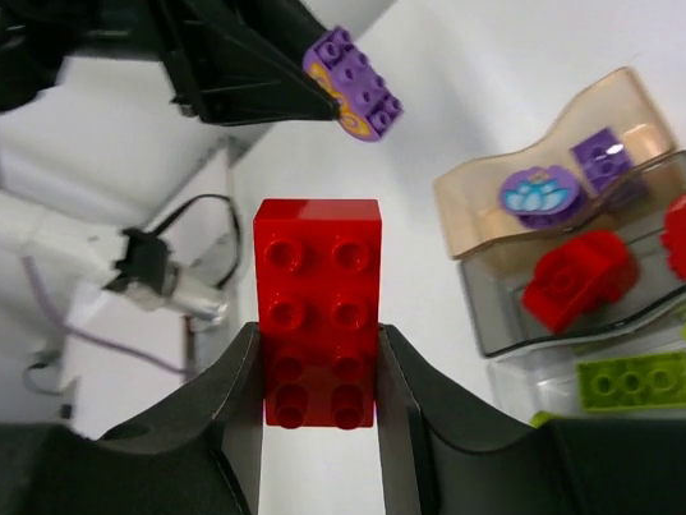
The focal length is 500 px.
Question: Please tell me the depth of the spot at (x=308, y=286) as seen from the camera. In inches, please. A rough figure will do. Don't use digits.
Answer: five inches

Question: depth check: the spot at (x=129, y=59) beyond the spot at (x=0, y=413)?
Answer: nope

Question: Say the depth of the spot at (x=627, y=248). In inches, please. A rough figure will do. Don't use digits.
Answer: fourteen inches

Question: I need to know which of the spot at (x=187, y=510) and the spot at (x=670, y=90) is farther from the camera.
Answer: the spot at (x=670, y=90)

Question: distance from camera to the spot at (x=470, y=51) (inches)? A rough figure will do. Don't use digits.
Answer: twenty-one inches

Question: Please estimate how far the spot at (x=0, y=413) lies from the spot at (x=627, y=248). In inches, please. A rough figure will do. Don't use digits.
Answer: seventy-five inches

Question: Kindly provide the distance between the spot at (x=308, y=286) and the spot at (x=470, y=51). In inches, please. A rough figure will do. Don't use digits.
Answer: twenty inches

